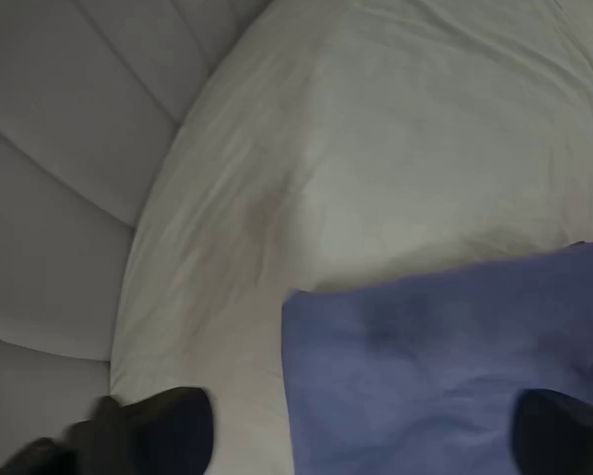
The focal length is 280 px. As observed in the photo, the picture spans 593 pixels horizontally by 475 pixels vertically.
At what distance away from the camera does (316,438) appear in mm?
160

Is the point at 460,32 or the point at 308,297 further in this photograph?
the point at 460,32

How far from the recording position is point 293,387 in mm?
176

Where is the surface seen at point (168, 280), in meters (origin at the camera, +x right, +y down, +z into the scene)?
(-0.133, 0.041, 0.273)

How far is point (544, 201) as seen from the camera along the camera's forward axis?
0.517 feet

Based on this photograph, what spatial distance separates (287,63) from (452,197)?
0.994 ft

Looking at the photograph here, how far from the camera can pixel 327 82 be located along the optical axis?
30.2 centimetres

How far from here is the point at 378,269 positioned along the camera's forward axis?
195 millimetres

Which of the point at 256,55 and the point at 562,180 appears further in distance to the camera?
the point at 256,55

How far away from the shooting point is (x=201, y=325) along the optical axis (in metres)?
0.237

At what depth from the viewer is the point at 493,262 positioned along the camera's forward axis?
15.6 cm

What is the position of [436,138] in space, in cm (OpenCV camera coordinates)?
(11.8, -8.9, 21.6)

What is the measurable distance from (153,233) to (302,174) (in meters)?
0.191

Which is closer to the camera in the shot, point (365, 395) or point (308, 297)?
point (365, 395)

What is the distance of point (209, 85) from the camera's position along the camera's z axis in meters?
0.421

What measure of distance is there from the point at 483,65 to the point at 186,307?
1.320ft

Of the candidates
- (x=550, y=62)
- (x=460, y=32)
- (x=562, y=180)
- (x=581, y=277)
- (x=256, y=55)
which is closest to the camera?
(x=581, y=277)

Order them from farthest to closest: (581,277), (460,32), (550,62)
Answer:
(460,32)
(550,62)
(581,277)

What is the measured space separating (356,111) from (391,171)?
87 mm

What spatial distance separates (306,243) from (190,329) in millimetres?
132

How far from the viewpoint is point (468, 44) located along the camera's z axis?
0.254m

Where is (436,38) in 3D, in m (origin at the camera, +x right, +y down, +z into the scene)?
(0.163, -0.267, 0.277)

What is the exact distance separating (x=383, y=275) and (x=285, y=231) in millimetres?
90
